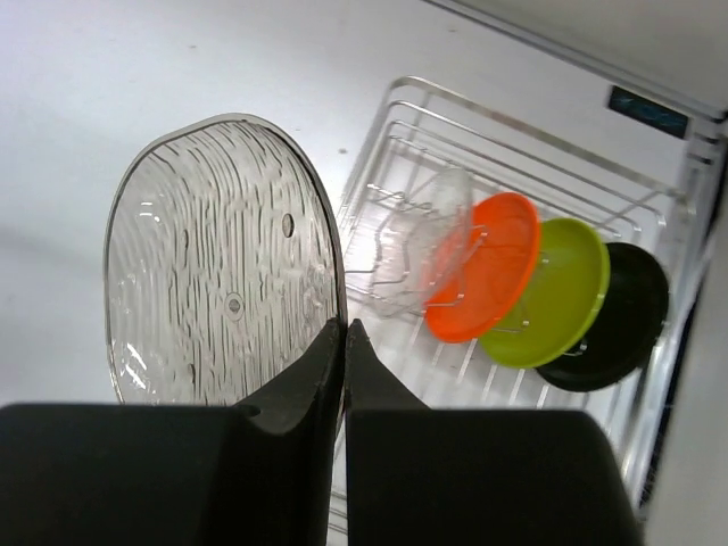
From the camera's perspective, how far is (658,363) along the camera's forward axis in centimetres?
54.6

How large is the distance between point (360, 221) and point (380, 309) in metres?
0.100

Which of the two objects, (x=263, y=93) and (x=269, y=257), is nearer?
(x=269, y=257)

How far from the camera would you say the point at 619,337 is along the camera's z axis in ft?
1.244

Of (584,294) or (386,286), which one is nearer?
(584,294)

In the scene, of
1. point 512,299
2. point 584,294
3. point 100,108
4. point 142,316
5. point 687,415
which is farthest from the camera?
point 687,415

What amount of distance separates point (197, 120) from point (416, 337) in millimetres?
339

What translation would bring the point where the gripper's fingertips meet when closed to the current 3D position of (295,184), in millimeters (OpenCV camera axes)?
(-19, -52, 17)

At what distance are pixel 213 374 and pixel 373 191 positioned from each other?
0.340m

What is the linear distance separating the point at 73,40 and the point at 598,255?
584 millimetres

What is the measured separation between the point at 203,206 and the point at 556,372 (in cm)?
35.0

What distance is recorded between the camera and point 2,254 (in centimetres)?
45.2

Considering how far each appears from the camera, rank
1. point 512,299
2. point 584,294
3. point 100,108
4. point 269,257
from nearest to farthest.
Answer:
point 269,257, point 512,299, point 584,294, point 100,108

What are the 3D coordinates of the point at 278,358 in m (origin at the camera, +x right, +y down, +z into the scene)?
(-0.035, 0.032, 0.179)

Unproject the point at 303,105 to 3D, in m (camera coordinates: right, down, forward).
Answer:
(-0.069, -0.198, 0.503)

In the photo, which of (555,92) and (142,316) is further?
(555,92)

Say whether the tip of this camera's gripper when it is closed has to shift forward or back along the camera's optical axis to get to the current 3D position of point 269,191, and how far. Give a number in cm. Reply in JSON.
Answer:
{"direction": "forward", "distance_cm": 2.4}

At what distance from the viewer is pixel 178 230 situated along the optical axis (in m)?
0.196

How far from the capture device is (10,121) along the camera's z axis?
0.469m

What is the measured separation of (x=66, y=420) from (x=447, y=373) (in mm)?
466

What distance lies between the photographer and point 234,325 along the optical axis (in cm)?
19.1

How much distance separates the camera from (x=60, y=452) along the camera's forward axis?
0.102 ft

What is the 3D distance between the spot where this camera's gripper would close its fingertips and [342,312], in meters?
0.013

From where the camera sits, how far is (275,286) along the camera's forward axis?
0.177 m

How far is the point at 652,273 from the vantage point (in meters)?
0.376

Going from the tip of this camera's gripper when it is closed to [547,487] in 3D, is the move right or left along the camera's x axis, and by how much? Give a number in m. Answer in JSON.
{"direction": "right", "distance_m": 0.019}

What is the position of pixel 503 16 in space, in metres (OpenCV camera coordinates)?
(0.170, -0.323, 0.540)
